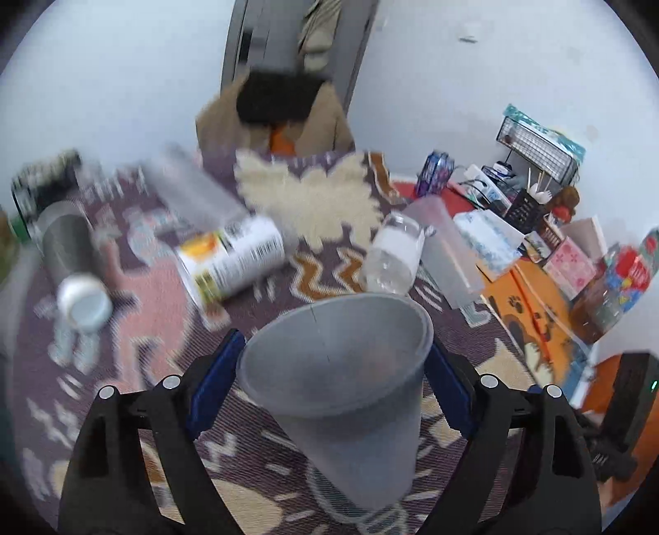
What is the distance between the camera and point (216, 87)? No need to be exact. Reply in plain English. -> Depth: 114 centimetres.
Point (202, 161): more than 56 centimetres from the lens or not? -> No.
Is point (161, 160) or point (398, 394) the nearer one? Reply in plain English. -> Point (398, 394) is in front.
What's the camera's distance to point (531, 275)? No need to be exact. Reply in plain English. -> The camera is 45 centimetres from point (531, 275).
